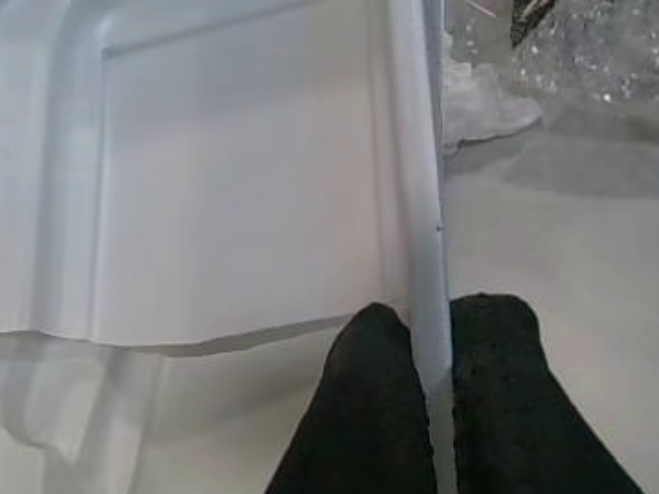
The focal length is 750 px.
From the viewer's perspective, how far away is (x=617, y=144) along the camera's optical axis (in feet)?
0.977

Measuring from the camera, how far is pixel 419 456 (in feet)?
0.216

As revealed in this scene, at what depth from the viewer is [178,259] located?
15.8 cm

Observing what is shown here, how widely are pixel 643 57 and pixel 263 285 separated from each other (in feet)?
0.698

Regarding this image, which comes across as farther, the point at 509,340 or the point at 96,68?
the point at 96,68

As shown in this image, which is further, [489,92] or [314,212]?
[489,92]

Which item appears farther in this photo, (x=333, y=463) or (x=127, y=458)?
(x=127, y=458)

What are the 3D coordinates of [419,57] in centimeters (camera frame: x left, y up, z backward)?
(-1.1, 2.3, -9.2)

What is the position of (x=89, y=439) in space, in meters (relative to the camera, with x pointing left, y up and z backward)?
(0.052, -0.042, -0.161)

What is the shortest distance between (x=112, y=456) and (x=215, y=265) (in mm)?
49

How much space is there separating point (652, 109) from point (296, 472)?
0.902 feet

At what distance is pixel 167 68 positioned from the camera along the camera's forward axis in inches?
6.80

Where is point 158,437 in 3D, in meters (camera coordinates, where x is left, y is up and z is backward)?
(0.037, -0.041, -0.161)

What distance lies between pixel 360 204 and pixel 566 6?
0.215m

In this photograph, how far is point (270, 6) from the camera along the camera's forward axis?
0.161m

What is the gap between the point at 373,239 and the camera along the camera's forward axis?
0.136 meters

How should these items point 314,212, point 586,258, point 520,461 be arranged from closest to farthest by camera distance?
point 520,461
point 314,212
point 586,258

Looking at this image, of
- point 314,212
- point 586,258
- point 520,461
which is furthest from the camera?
point 586,258

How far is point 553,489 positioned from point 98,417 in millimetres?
124

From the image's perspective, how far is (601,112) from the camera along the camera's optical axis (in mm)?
309

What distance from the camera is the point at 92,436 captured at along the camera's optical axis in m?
0.161

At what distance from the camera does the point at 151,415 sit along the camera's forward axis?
0.163 m

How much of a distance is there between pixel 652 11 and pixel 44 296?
245mm
